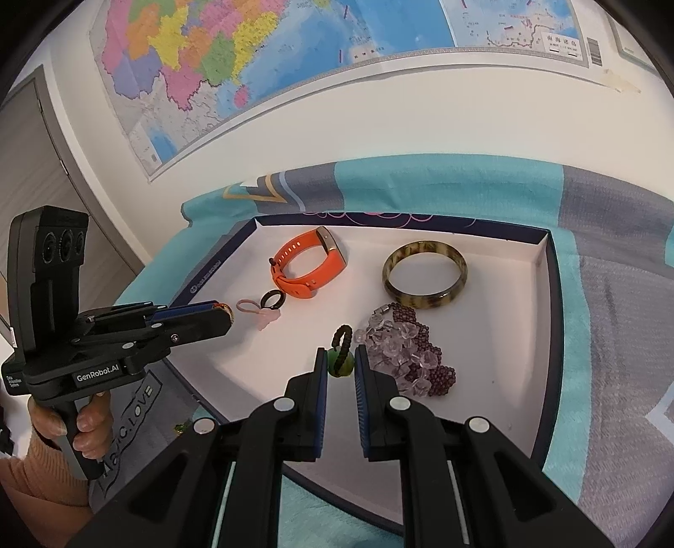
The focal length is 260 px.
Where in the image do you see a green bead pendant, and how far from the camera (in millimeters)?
(340, 362), 123 millimeters

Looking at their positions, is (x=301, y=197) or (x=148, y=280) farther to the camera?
(x=148, y=280)

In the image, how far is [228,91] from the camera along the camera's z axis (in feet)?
0.859

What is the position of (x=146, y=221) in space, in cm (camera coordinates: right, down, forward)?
(-76.8, -28.1, 79.2)

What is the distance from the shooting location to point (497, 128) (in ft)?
0.575

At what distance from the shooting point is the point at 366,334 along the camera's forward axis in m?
0.150

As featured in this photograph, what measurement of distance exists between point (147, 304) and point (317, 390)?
16.8 centimetres

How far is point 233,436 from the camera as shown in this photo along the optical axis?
0.069 m

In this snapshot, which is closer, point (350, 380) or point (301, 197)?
point (350, 380)

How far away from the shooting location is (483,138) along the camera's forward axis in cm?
19.0

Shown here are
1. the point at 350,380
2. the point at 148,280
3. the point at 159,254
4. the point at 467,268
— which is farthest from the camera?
the point at 159,254

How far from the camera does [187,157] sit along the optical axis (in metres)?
0.410

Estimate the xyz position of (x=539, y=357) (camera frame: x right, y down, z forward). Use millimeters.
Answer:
(110, 36, 107)

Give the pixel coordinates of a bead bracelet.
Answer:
(404, 354)

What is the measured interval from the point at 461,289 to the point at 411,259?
0.170ft

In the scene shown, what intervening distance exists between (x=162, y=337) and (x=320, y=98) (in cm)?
28.3

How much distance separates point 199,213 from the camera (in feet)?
1.576

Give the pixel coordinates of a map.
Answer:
(294, 55)

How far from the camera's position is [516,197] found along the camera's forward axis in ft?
0.643

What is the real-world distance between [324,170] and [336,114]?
0.240 ft
